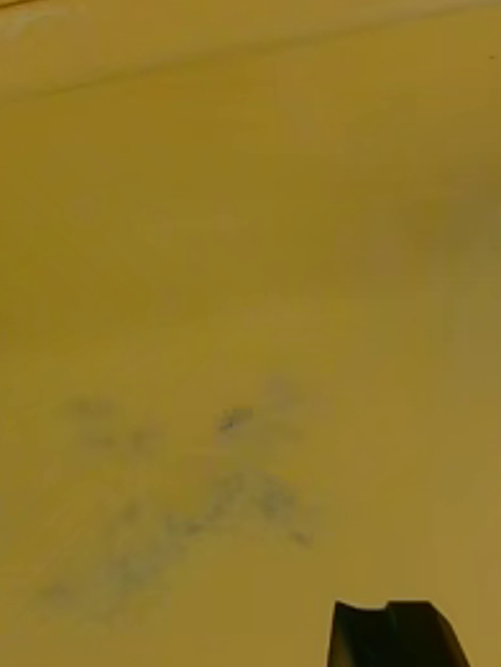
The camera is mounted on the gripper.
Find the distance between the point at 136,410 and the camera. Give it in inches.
10.2
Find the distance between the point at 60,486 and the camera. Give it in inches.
10.6
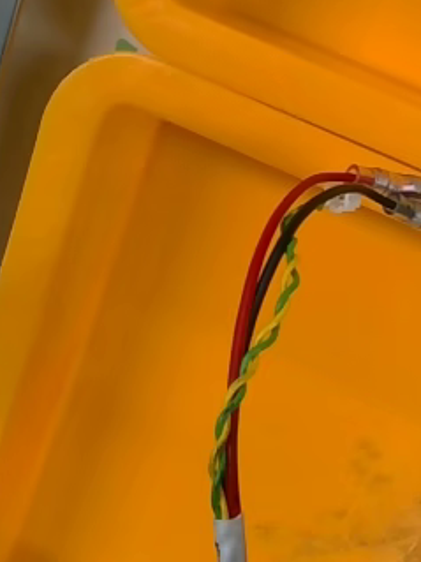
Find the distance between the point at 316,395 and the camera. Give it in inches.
11.3
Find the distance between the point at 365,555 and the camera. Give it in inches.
12.0
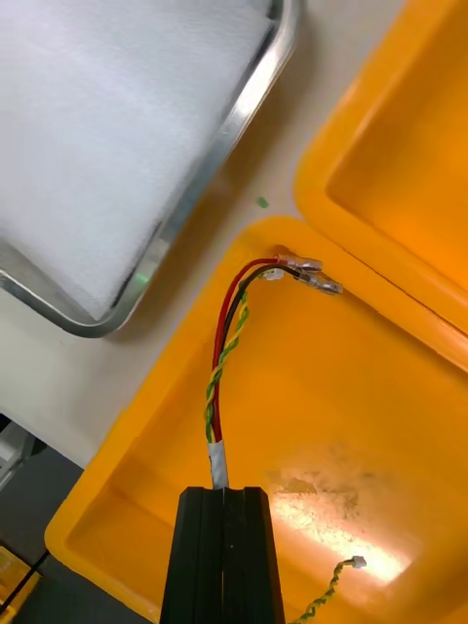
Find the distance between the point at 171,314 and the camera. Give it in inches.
11.4
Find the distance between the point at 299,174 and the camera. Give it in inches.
7.2
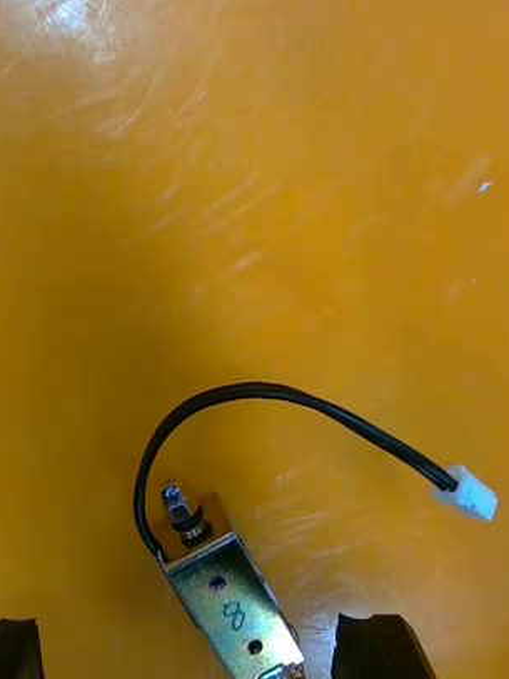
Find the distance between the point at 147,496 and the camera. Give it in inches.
4.8
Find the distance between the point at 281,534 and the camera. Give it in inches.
5.2
